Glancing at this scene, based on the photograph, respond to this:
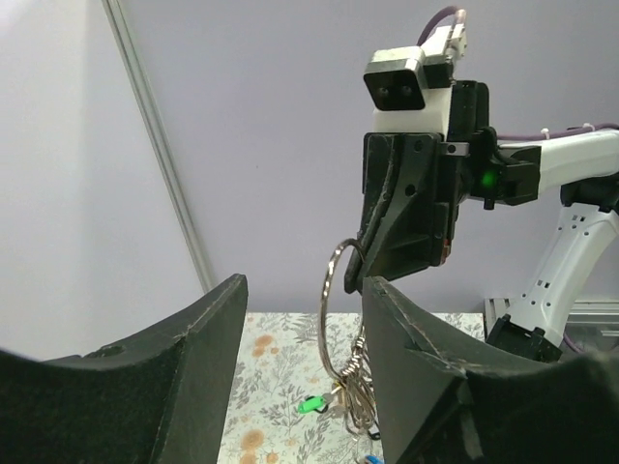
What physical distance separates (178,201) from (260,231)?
23.9 centimetres

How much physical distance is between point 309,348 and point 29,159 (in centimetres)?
65.1

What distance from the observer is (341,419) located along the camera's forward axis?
2.025 ft

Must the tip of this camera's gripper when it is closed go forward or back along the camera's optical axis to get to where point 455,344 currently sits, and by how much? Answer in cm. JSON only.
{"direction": "back", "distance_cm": 6.8}

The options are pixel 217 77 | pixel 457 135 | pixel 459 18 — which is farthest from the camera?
pixel 217 77

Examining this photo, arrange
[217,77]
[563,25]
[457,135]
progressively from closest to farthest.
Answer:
[457,135]
[563,25]
[217,77]

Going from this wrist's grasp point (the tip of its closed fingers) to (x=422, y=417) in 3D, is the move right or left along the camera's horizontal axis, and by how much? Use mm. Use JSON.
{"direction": "right", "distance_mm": 26}

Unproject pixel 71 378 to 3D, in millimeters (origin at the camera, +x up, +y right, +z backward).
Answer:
(-17, -28, -43)

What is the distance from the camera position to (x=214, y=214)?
1.00m

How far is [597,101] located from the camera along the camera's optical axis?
0.65 m

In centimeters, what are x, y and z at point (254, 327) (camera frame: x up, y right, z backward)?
(-22.7, -14.4, -94.8)

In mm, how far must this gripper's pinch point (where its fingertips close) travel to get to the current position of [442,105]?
191

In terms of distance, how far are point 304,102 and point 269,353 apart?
0.56m

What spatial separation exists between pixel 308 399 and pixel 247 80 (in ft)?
2.22

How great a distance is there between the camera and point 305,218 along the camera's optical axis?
3.016 ft

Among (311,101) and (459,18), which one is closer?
(459,18)

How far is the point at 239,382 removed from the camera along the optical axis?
76.2 cm

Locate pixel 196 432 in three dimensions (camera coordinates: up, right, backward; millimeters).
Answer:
(-47, -28, -89)

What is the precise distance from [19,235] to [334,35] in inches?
27.19

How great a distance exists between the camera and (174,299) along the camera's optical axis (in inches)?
38.74

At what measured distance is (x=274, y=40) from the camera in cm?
78.5

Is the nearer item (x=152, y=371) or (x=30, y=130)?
(x=152, y=371)

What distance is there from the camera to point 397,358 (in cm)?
9.9

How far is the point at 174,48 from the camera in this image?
34.02 inches

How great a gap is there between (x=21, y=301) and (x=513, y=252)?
0.94 meters

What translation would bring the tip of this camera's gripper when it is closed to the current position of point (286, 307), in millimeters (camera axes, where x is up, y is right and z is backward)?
(-176, -65, -887)

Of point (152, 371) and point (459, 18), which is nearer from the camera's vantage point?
point (152, 371)
